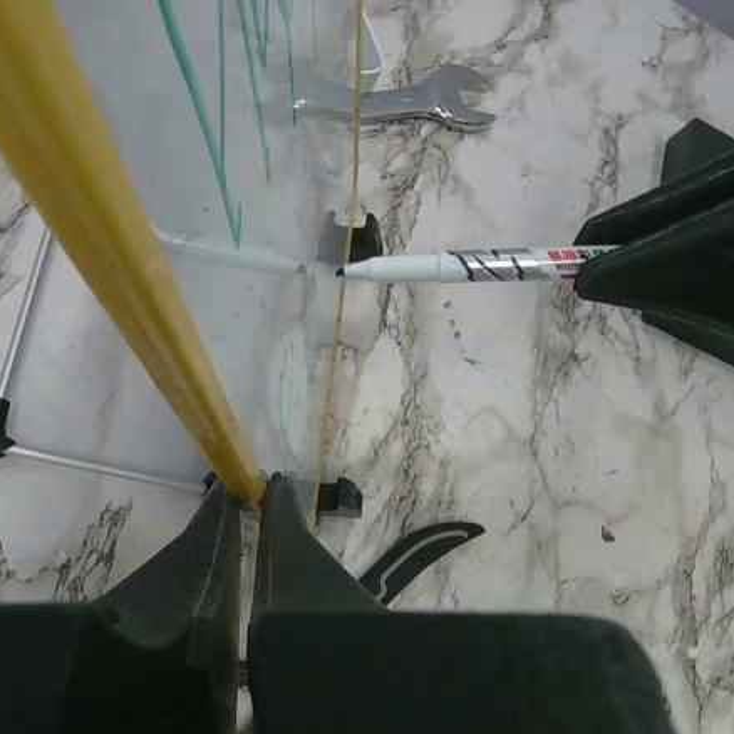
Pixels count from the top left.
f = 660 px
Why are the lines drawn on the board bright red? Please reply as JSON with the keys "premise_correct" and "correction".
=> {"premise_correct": false, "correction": "The lines drawn on the board are green, not red."}
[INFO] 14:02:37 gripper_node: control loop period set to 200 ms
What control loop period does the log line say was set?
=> 200 ms
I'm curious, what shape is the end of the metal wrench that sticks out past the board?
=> An open, U-shaped jaw
Tell me the sideways offset of the whiteboard near (x=104, y=361) relative to the end effector. Use a full sentence.
=> With respect to the gripper tips, the lateral displacement of the whiteboard near (x=104, y=361) is 7.9 centimeters to the left.
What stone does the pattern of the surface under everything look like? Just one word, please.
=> Marble
What's the forward offset of the whiteboard near (x=104, y=361) from the fingertips along the tool axis? Use a full sentence.
=> The axial distance from the jaws to the whiteboard near (x=104, y=361) is 13.8 centimeters.
